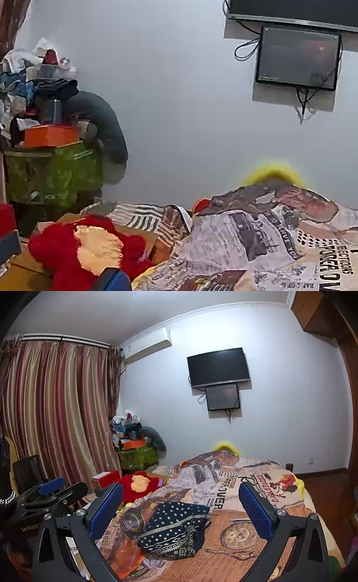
The cluttered green box located at 53,173 has a depth from the camera of 161 cm.
Measured point to point, the red plush toy located at 79,257 and the cluttered green box located at 53,173 are 100 cm apart.
Of the red plush toy located at 79,257 and the spot at 3,48, the one with the larger depth is the spot at 3,48.
The range from the camera to the spot at 346,164 is 161 cm.
In camera coordinates, the spot at 53,9 has a depth of 200 cm.
The spot at 52,167 is at a depth of 160 cm.
The estimated depth of the spot at 202,275 from the camera is 69 cm.
In camera coordinates, the spot at 321,33 has a depth of 148 cm.
